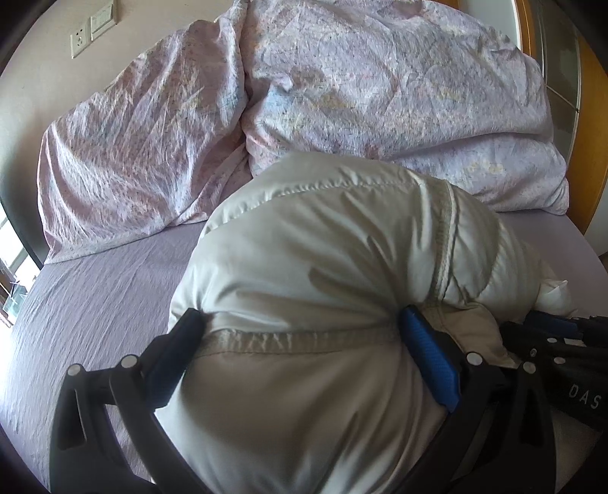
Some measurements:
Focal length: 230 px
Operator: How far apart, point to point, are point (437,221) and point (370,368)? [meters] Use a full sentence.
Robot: Measured point to point, point (437,221) and point (370,368) are 0.077m apart.
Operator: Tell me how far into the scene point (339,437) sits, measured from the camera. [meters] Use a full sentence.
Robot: Point (339,437) sits 0.064m from the camera.
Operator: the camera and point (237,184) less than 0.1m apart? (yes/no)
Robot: No.
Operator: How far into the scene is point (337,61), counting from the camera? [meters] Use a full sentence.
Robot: Relative to the camera, point (337,61) sits at a depth of 0.207m.
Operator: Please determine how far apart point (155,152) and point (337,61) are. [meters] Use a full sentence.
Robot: distance from point (155,152) to point (337,61) is roughly 0.251m
